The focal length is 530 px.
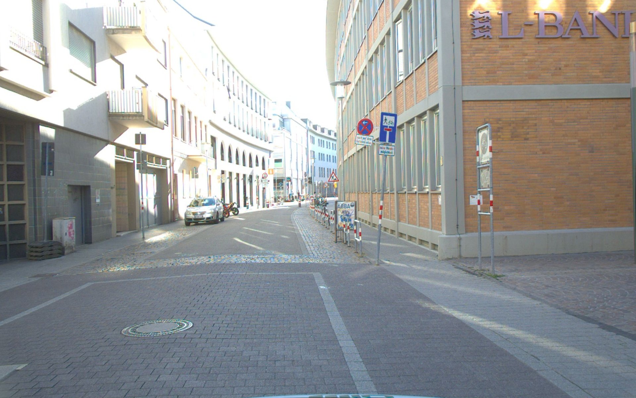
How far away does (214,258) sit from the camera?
502 inches

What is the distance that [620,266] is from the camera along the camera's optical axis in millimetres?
10089

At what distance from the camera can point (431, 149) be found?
13.5m

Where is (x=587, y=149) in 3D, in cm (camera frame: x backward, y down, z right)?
(-1249, -102, 616)

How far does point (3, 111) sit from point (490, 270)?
11.6m

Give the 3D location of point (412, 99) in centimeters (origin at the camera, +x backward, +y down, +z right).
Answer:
(-1520, -259, 255)

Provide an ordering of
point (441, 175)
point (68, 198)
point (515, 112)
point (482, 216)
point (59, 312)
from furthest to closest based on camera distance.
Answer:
1. point (68, 198)
2. point (441, 175)
3. point (515, 112)
4. point (482, 216)
5. point (59, 312)

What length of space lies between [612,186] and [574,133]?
1492 mm

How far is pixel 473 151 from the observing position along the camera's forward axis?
40.3 feet

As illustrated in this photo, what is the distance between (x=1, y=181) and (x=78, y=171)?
3.24 meters

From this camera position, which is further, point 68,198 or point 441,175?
point 68,198

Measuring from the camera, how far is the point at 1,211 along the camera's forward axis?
14.1 metres

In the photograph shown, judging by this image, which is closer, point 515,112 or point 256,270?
point 256,270

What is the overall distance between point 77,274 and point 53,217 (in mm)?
4471

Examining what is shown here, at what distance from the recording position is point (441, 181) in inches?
509

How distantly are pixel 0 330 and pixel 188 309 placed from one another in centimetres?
222

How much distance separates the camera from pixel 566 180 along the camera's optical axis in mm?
12470

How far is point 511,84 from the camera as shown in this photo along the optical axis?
40.5ft

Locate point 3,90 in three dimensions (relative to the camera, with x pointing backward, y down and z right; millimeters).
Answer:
(-12600, -2358, -7523)

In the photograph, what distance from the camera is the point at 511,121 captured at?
12.3 m

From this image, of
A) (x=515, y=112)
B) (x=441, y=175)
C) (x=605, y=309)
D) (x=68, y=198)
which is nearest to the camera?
(x=605, y=309)

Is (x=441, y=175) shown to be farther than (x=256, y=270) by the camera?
Yes

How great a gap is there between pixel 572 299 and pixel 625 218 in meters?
6.34
